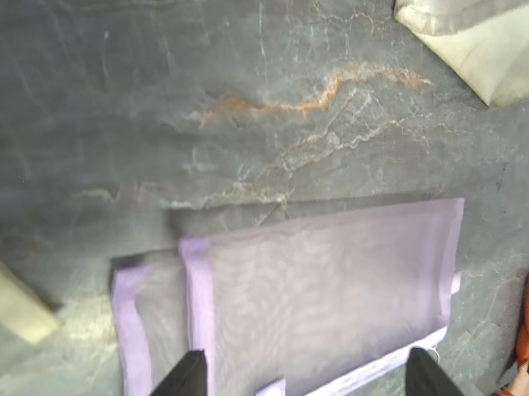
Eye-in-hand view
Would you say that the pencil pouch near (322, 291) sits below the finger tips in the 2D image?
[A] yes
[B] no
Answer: B
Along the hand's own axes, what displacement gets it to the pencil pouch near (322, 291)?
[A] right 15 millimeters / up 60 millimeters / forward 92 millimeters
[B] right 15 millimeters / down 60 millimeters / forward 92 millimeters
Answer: B
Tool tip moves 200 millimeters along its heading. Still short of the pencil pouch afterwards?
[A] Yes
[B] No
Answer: B
